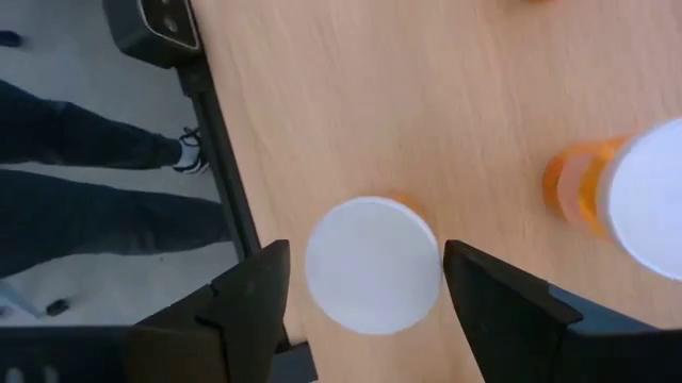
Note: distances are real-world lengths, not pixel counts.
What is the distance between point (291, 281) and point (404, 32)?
0.458ft

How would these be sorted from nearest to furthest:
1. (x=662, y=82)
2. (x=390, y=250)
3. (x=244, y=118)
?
1. (x=390, y=250)
2. (x=662, y=82)
3. (x=244, y=118)

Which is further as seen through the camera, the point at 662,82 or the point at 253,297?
the point at 662,82

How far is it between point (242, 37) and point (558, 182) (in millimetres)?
168

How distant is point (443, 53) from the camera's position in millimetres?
160

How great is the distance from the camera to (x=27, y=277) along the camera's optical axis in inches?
52.75

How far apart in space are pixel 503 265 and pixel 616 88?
0.381 ft

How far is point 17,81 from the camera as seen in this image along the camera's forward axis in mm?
1270

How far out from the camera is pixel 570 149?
0.144 metres

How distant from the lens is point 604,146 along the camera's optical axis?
0.118 metres

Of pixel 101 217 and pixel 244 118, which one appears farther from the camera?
pixel 101 217

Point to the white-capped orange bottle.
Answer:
(372, 265)

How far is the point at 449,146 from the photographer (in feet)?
0.536

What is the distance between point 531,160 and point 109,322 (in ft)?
5.007

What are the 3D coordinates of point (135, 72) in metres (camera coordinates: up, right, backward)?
(0.407, -0.677, -1.148)

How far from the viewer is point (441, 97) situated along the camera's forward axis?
0.162 m

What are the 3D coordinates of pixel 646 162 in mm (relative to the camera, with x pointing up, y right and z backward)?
(8, 80, -89)

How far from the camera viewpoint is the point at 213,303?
65 mm
